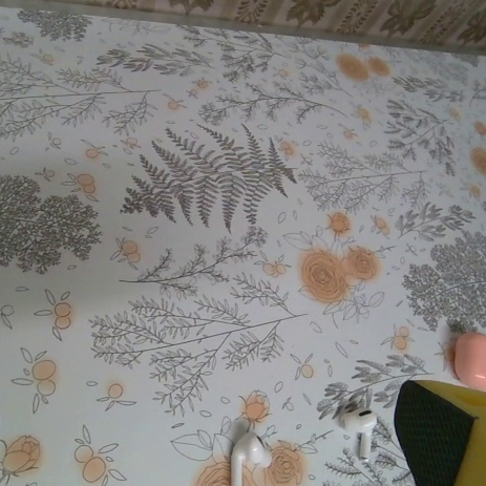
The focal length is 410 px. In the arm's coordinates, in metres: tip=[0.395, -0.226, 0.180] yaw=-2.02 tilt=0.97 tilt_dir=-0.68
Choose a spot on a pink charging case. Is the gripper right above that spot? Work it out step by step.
Pink charging case: at (485, 364)
Spot straight below the gripper: (106, 439)
Error right in the picture ≈ 0.277 m
Error up in the picture ≈ 0.050 m
Picture right, in the arm's axes = (cos(yaw), sin(yaw)) = (cos(-2.02), sin(-2.02)) = (-0.434, -0.901)
Picture up, in the arm's axes = (-sin(yaw), cos(yaw)) = (0.901, -0.434)
Move = error right × picture right + error up × picture up = 0.277 × (-0.434, -0.901) + 0.050 × (0.901, -0.434) = (-0.075, -0.271) m
Goal = tip + move = (0.395, -0.226) + (-0.075, -0.271) = (0.320, -0.497) m
Length of the move = √((-0.075)² + (-0.271)²) = 0.281 m
Lined up (within 0.02 m)? 0.281 ≥ 0.02, so no
